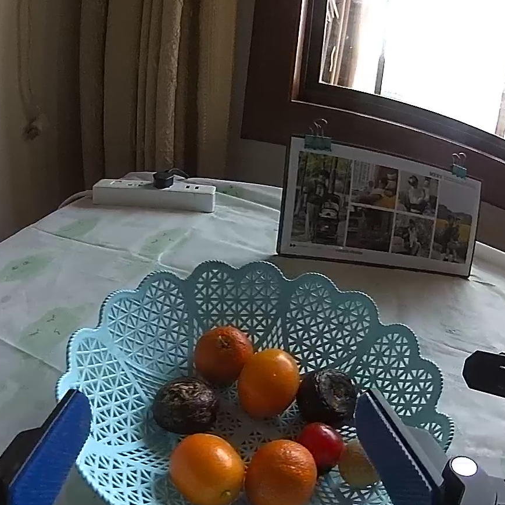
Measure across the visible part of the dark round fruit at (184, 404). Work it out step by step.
True size ≈ 3.7 cm
Edge pixels: (154, 400), (216, 409)
Size in pixels = √((216 - 154)² + (409 - 400)²) = 63 px
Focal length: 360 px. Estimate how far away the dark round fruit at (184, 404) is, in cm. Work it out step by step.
Distance = focal length × true size / size in pixels = 360 × 3.7 / 63 = 21.1 cm
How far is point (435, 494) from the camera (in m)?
0.061
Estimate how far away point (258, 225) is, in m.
0.488
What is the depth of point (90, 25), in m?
0.608
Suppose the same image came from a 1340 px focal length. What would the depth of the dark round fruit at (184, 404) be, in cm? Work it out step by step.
Distance = focal length × true size / size in pixels = 1340 × 3.7 / 63 = 78.7 cm
